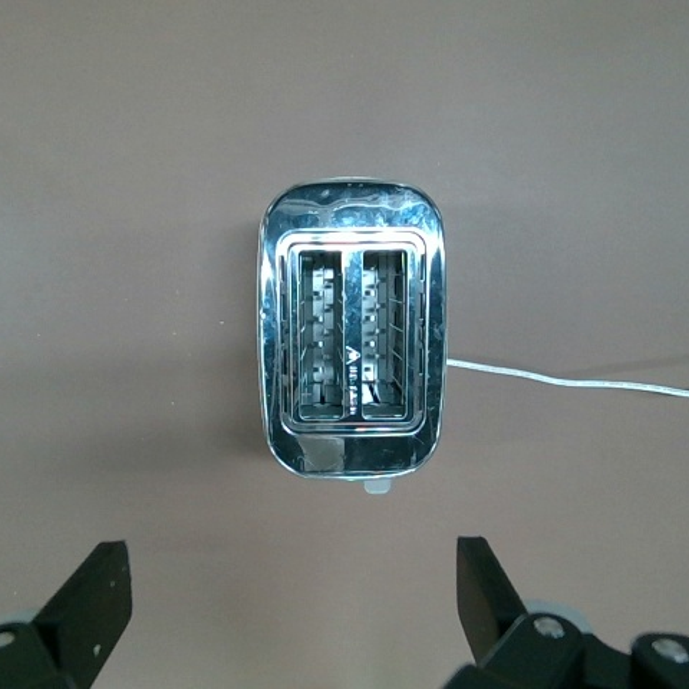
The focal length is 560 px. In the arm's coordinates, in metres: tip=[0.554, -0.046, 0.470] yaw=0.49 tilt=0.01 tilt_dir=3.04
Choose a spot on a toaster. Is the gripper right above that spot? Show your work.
Toaster: at (352, 349)
Spot straight below the gripper: (318, 375)
Offset right in the image ≈ 0.028 m
Offset up in the image ≈ 0.025 m
Image right, in the arm's axes = (cos(yaw), sin(yaw)) = (cos(0.49), sin(0.49)) = (0.882, 0.471)
Image up, in the arm's axes = (-sin(yaw), cos(yaw)) = (-0.471, 0.882)
Move = offset right · image right + offset up · image up = 0.028 · (0.882, 0.471) + 0.025 · (-0.471, 0.882) = (0.013, 0.035) m
Goal = tip + move = (0.554, -0.046) + (0.013, 0.035) = (0.567, -0.011) m
Length of the move = √(0.013² + 0.035²) = 0.037 m
Lined up (within 0.02 m)? 0.037 ≥ 0.02, so no
